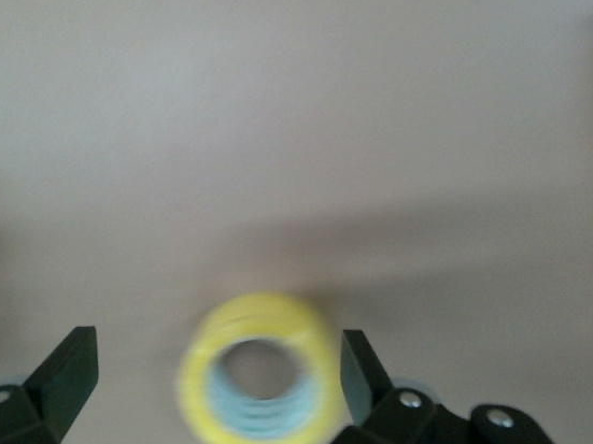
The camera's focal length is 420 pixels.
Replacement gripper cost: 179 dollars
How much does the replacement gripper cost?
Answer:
The replacement gripper costs 179 dollars.
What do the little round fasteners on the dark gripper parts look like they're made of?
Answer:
Shiny metal
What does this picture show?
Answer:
It shows a blurry yellow roll with a light blue inside, between two dark gripper fingers on a plain greyish surface.
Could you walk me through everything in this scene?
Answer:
A yellow ring-shaped roll, probably tape, with a pale blue inner side sits on a plain greyish surface and looks out of focus. Two dark gripper fingers reach in from the bottom, one on each side of it. Soft shadows fall across the otherwise empty surface.
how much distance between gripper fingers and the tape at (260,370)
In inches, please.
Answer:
7.6 inches.
